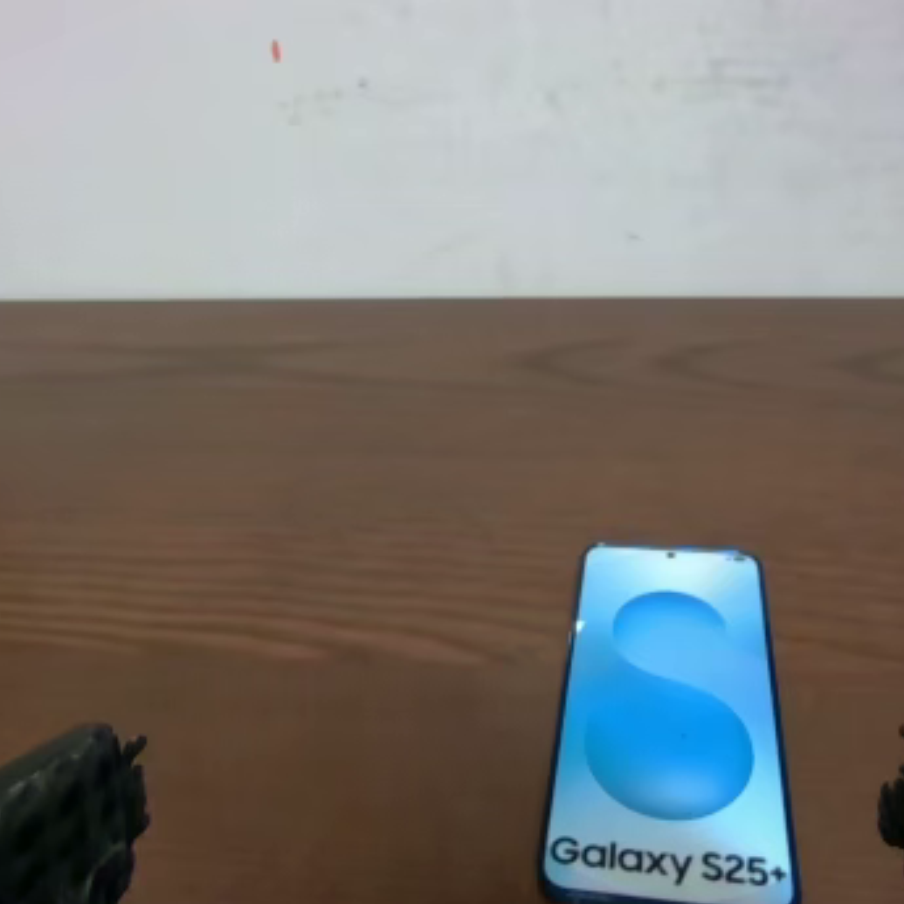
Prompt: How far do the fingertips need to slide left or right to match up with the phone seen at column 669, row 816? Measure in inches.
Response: The lateral shift required before the jaws line up with the phone is 1.9 inches right.

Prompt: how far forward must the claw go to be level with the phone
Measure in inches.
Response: Along the gripper's pointing direction, the phone lies ahead of the fingertips by 4.5 inches.

